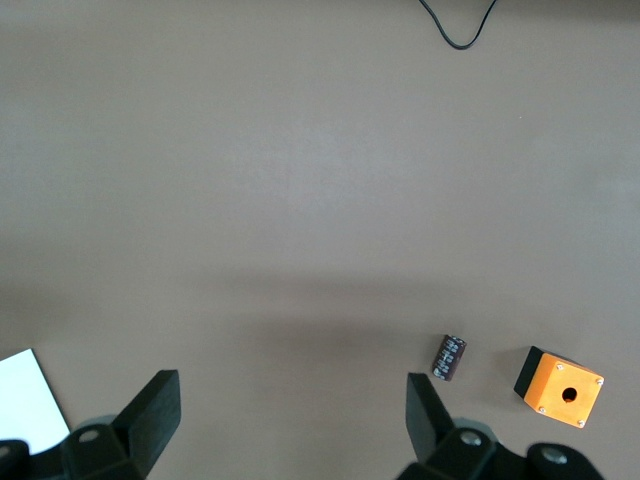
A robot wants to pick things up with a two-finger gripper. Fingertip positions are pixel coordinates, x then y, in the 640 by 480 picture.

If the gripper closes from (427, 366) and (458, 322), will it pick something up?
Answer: No

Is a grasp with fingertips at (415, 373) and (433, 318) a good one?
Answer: No

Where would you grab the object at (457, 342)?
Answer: [[432, 377], [461, 332]]

